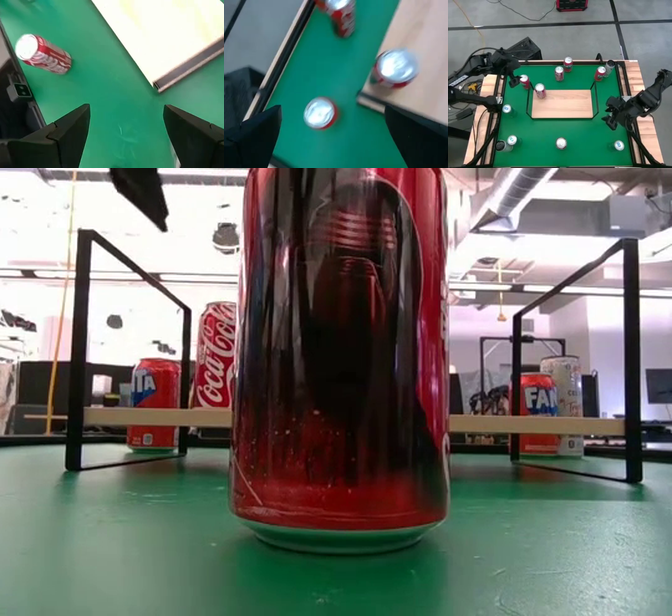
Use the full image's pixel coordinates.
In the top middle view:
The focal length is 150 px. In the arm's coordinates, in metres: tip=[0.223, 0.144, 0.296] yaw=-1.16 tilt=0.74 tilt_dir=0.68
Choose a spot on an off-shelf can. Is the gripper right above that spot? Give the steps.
Off-shelf can: at (320, 112)
Going straight down, the gripper lands at: (352, 132)
Error right in the image ~ -0.049 m
Error up in the image ~ 0.029 m
Image right, in the arm's axes = (cos(yaw), sin(yaw)) = (cos(-1.16), sin(-1.16)) = (0.399, -0.917)
Image up, in the arm's axes = (-sin(yaw), cos(yaw)) = (0.917, 0.399)
Move = error right * image right + error up * image up = -0.049 * (0.399, -0.917) + 0.029 * (0.917, 0.399) = (0.007, 0.057) m
New position = tip + move = (0.223, 0.144) + (0.007, 0.057) = (0.230, 0.201) m
Distance to move = sqrt(0.007**2 + 0.057**2) = 0.057 m
Lined up (within 0.02 m)? 0.057 >= 0.02, so no
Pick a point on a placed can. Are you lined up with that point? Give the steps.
Placed can: at (395, 69)
Going straight down, the gripper lands at: (352, 132)
Error right in the image ~ 0.077 m
Error up in the image ~ 0.080 m
Image right, in the arm's axes = (cos(yaw), sin(yaw)) = (cos(-1.16), sin(-1.16)) = (0.399, -0.917)
Image up, in the arm's axes = (-sin(yaw), cos(yaw)) = (0.917, 0.399)
Move = error right * image right + error up * image up = 0.077 * (0.399, -0.917) + 0.080 * (0.917, 0.399) = (0.104, -0.039) m
New position = tip + move = (0.223, 0.144) + (0.104, -0.039) = (0.327, 0.105) m
Distance to move = sqrt(0.104**2 + (-0.039)**2) = 0.111 m
Lined up (within 0.02 m)? 0.111 >= 0.02, so no
